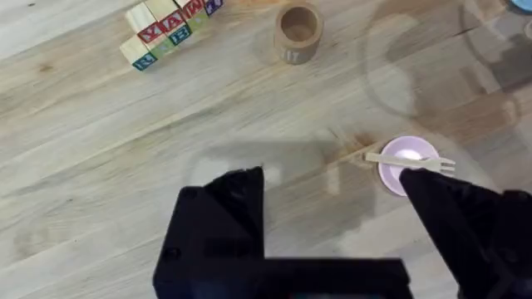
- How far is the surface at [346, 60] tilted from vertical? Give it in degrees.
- 90°.
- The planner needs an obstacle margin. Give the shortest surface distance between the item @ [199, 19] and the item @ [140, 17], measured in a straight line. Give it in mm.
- 33 millimetres.
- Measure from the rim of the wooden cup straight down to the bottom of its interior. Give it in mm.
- 45 millimetres.
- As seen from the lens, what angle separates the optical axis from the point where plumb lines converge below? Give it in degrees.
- 5°.
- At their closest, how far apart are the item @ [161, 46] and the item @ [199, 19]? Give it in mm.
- 31 millimetres.
